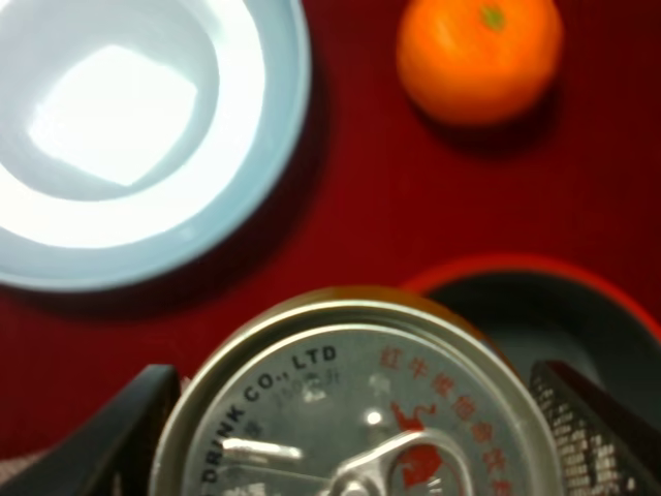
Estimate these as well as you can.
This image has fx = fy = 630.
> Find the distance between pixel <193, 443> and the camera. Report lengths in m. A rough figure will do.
0.10 meters
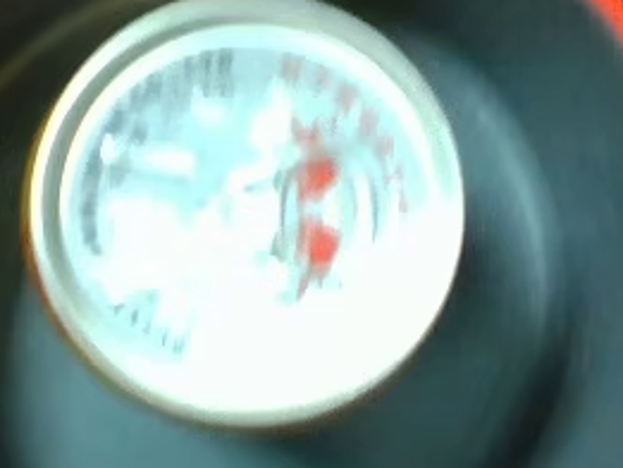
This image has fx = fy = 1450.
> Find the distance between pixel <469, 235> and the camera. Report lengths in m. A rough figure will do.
0.29 meters
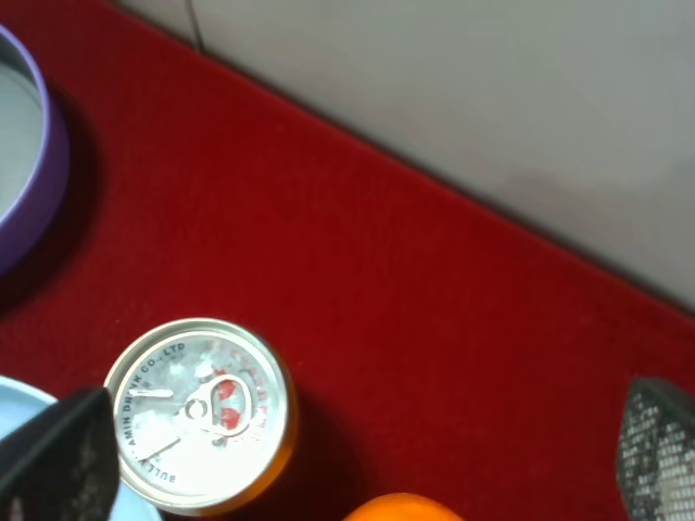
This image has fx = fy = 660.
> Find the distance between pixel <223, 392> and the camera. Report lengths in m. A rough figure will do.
0.22 meters
